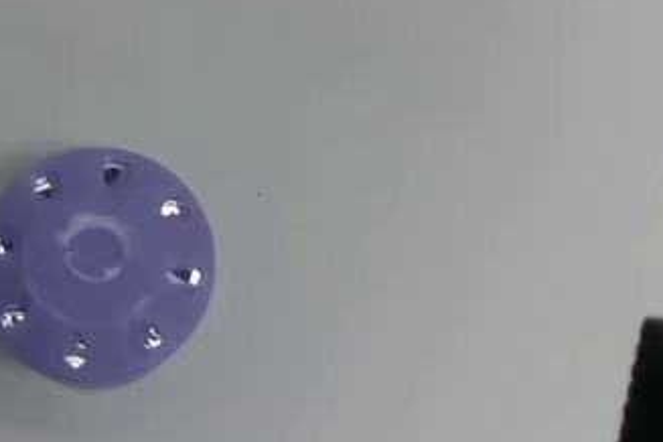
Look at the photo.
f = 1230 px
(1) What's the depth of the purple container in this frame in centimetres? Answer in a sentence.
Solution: The depth is 38.4 centimetres.
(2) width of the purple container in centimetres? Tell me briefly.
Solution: About 7.4 centimetres.
